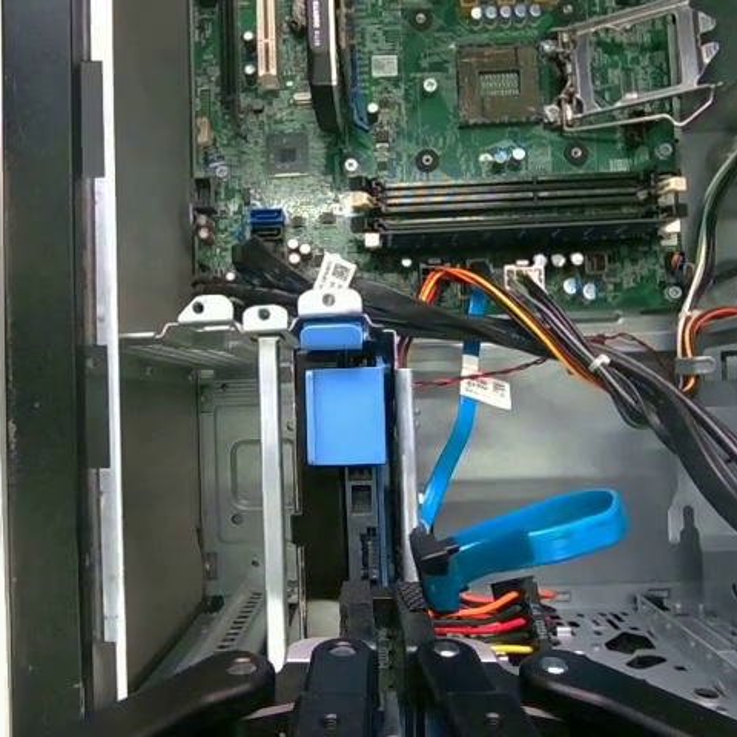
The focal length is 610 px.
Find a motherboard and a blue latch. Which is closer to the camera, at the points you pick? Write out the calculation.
Motherboard: pixel (401, 137), depth ~ 31.0 cm
Blue latch: pixel (571, 525), depth ~ 17.9 cm
Comparison: 17.9 < 31.0
Closer to the camera: blue latch
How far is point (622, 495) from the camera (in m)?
0.315
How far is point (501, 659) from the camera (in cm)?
11.2
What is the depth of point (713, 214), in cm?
29.6
